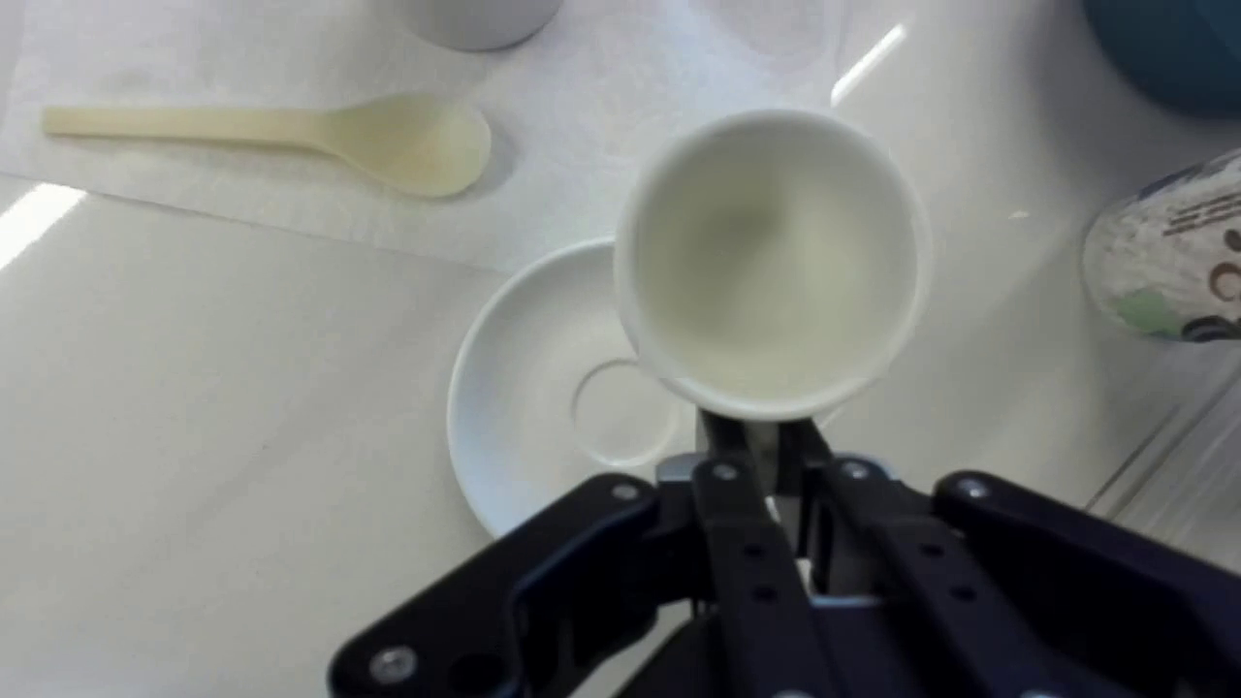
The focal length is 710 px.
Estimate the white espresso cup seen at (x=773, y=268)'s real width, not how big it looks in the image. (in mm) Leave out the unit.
64
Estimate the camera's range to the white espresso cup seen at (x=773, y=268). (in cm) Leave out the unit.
18.1
